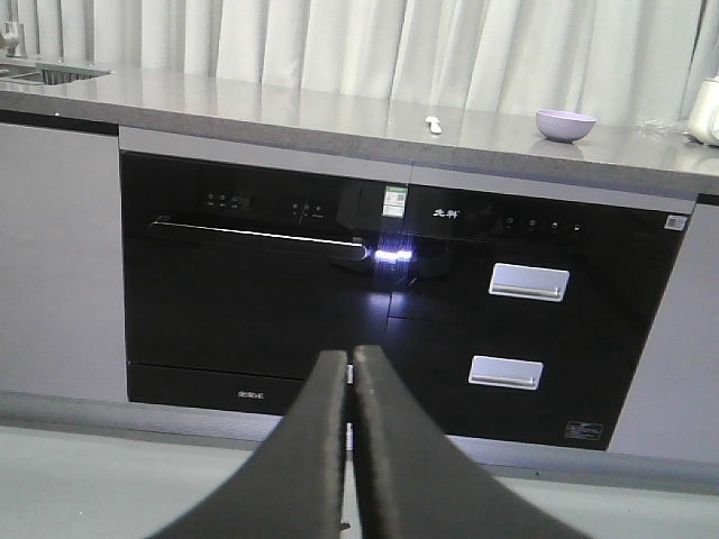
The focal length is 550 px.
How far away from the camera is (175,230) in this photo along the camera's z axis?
45.79 inches

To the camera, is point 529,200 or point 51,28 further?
point 51,28

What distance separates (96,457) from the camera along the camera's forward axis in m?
1.321

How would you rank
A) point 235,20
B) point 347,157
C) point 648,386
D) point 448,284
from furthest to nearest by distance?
point 235,20, point 648,386, point 448,284, point 347,157

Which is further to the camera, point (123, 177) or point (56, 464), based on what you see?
point (56, 464)

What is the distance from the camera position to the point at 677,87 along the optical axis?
5.460ft

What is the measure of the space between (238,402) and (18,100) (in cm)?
79.4

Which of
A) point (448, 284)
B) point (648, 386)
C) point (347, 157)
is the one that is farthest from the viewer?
point (648, 386)

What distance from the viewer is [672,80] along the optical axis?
1.662 metres

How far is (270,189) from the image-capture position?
1.146m

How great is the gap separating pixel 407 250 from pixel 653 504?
2.930ft

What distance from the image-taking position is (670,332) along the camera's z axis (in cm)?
126.0

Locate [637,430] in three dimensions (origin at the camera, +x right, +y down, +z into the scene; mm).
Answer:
(699, 439, 1370)

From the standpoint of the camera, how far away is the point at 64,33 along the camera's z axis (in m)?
1.650

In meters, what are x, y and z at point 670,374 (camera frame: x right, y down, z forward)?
(0.740, 0.289, 1.303)

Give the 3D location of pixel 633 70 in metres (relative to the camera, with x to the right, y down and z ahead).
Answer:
(0.823, -0.510, 1.636)

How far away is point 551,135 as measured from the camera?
126.6 cm

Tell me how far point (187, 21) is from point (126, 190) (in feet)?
2.357

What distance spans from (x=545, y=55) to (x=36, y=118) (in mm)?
1319

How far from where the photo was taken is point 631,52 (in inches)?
63.57

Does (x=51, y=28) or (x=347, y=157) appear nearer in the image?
(x=347, y=157)

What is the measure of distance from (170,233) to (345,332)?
437 mm

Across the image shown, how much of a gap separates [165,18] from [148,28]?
57 mm
